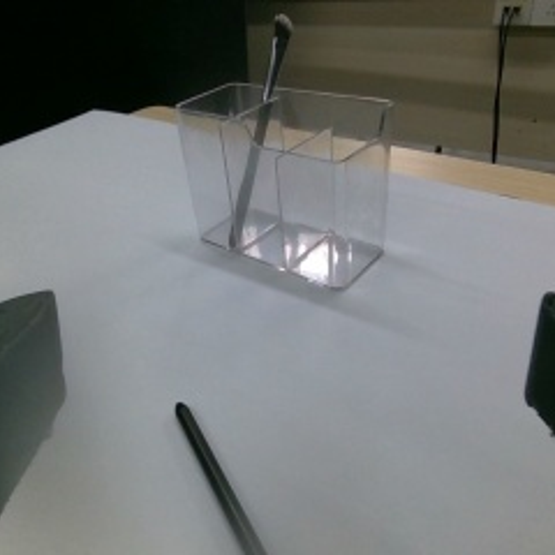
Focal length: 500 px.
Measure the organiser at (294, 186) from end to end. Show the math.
Real size ≈ 13.0 cm
Edges: (191, 178), (387, 194)
Apparent size = √((387 − 191)² + (194 − 178)²) = 197 px
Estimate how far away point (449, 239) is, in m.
0.341
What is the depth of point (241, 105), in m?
0.351
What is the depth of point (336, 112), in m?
0.307
